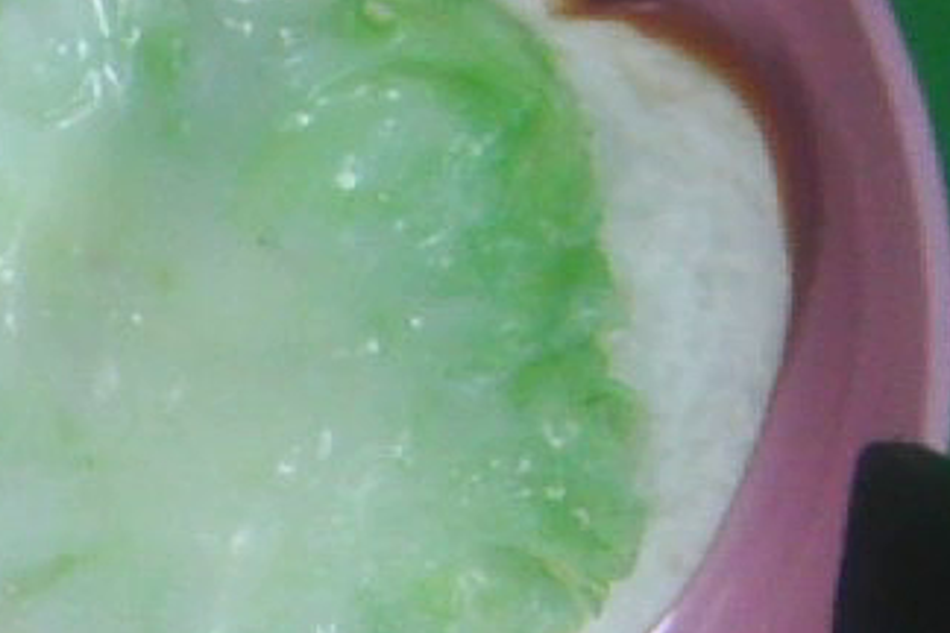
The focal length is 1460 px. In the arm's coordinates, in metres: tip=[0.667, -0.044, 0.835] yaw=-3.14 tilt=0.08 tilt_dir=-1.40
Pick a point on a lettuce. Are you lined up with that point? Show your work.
Lettuce: pixel (174, 364)
Going straight down, the gripper lands at: (258, 318)
Error right in the image ~ -0.010 m
Error up in the image ~ -0.006 m
Image right, in the arm's axes = (cos(yaw), sin(yaw)) = (cos(-3.14), sin(-3.14)) = (-1.000, -0.002)
Image up, in the arm's axes = (-sin(yaw), cos(yaw)) = (0.002, -1.000)
Move = error right * image right + error up * image up = -0.010 * (-1.000, -0.002) + (-0.006) * (0.002, -1.000) = (0.010, 0.006) m
Goal = tip + move = (0.667, -0.044) + (0.010, 0.006) = (0.677, -0.038) m
Distance to move = sqrt(0.010**2 + 0.006**2) = 0.012 m
Lined up (within 0.02 m)? 0.012 < 0.02, so yes
